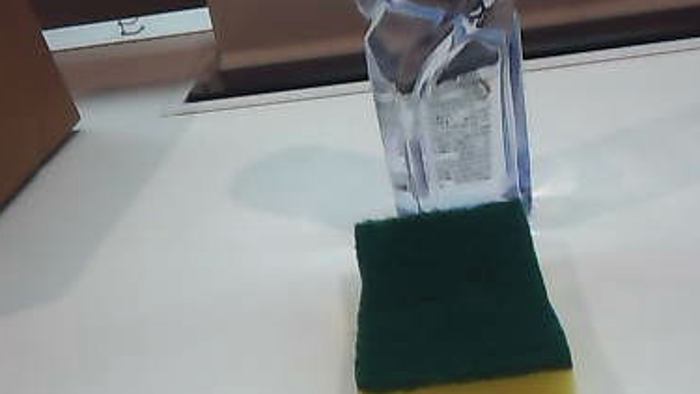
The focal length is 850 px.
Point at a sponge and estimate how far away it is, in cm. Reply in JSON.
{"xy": [462, 344], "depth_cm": 27.7}
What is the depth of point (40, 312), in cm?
38.8
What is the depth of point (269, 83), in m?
0.57
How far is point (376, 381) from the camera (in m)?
0.27
